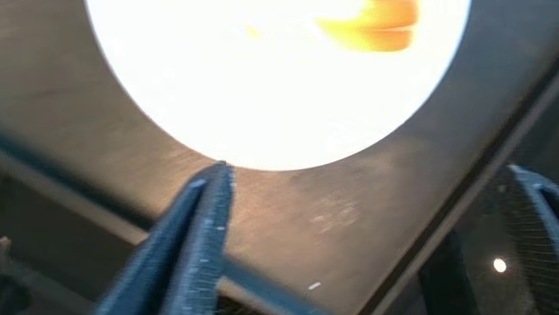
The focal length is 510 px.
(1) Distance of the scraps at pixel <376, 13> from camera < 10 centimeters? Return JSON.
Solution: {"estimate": false}
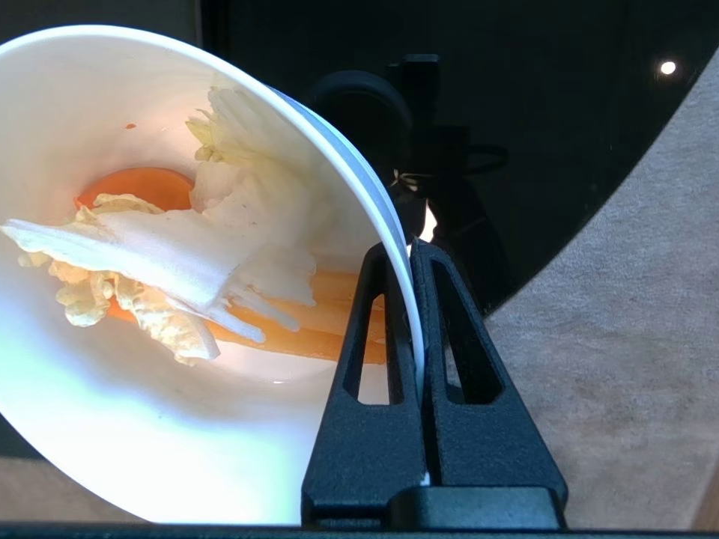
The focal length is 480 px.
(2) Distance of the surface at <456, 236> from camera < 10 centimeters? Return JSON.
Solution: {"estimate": false}
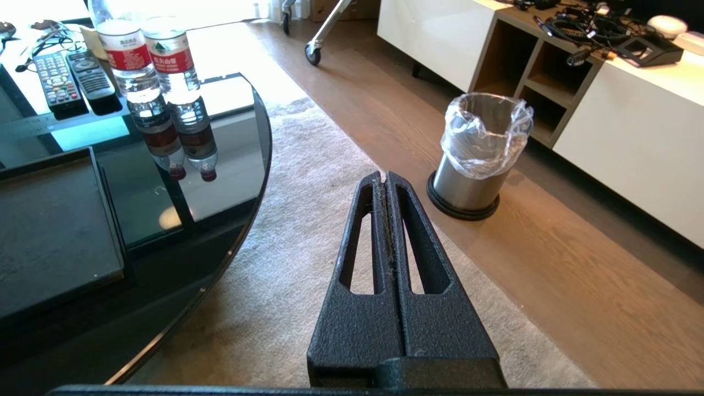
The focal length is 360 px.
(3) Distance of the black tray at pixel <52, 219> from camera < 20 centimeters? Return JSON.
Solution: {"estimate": false}
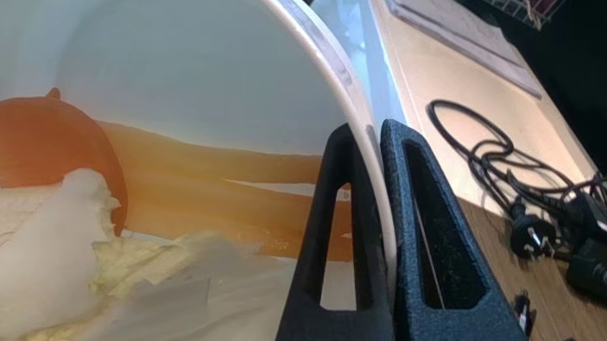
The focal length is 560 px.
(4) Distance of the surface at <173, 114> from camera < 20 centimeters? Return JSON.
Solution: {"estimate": true}
